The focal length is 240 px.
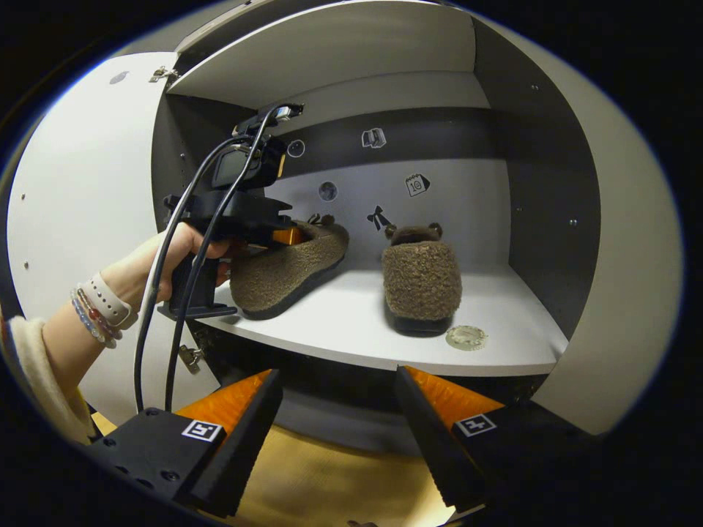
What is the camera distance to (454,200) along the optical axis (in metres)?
0.363

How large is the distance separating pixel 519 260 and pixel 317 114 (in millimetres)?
480

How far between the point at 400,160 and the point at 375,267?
223mm

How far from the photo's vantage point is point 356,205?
431 millimetres

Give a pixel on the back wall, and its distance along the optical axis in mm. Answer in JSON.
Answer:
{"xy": [470, 210], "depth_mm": 357}

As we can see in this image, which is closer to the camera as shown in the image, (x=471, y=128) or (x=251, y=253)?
(x=251, y=253)

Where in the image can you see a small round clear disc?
[466, 337]

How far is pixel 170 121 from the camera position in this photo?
0.768 feet

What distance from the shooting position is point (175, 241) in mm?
163

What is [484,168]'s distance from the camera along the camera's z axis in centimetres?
32.1

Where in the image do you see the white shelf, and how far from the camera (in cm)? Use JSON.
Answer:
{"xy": [508, 321], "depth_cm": 19.6}

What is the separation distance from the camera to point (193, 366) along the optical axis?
0.958ft

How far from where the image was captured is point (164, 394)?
0.736ft

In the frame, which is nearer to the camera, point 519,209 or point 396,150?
point 519,209

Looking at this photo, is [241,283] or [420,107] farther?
[420,107]

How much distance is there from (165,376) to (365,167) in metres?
0.536

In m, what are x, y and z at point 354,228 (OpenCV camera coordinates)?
(0.006, -0.076, 0.448)

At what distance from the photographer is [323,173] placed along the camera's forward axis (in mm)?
429

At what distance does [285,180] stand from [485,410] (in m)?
0.520

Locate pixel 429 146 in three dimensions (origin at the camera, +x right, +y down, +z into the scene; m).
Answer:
(0.139, -0.230, 0.343)
